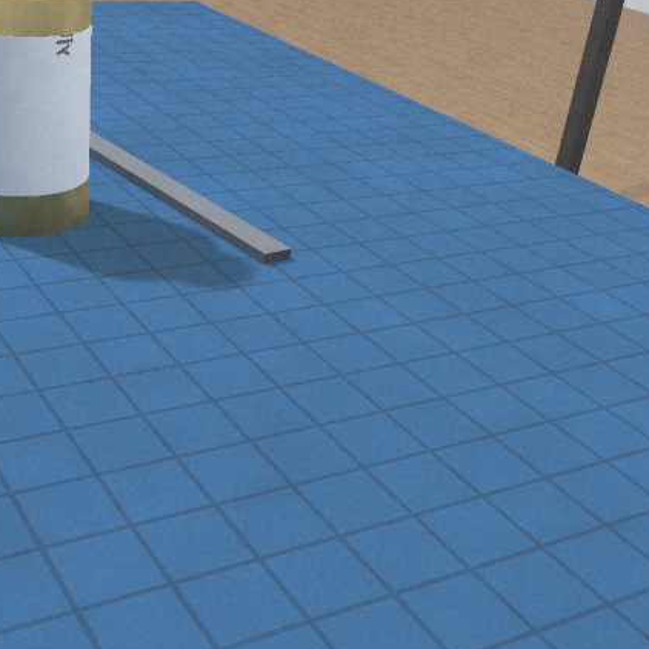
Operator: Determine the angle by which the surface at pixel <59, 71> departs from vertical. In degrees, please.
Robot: 0°
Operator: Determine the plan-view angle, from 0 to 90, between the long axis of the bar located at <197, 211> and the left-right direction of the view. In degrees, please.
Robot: 50°
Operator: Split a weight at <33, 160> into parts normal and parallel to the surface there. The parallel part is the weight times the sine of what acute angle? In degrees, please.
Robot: 90°
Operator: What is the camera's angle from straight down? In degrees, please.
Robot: 64°
